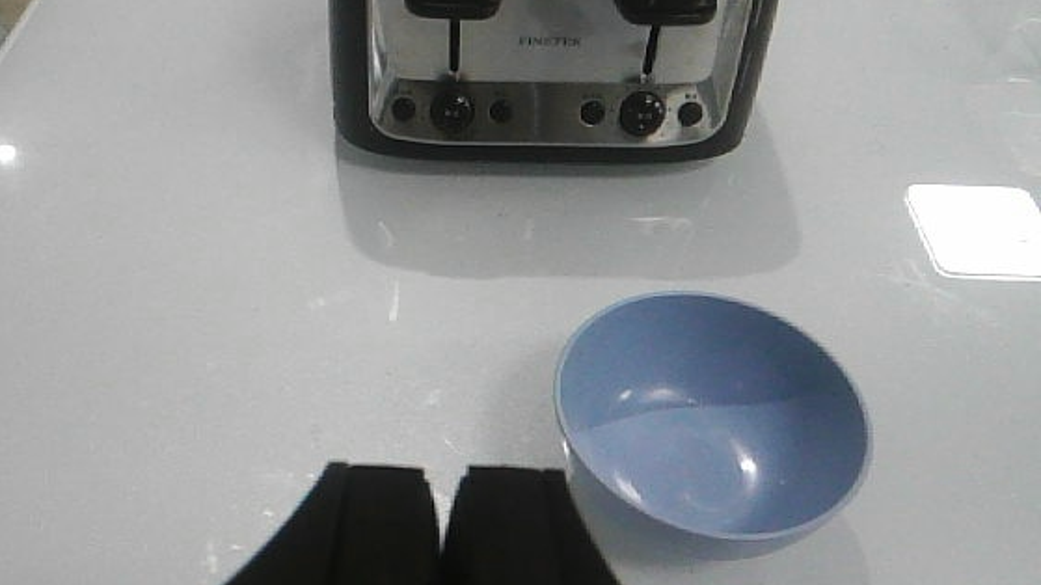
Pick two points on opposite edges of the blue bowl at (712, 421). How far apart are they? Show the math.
True size ≈ 13.2 cm
Opposite edges: (554, 381), (866, 455)
Size in the image = sqrt((866 - 554)^2 + (455 - 381)^2) = 321 px
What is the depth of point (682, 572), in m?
0.404
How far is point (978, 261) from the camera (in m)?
0.535
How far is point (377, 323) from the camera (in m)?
0.501
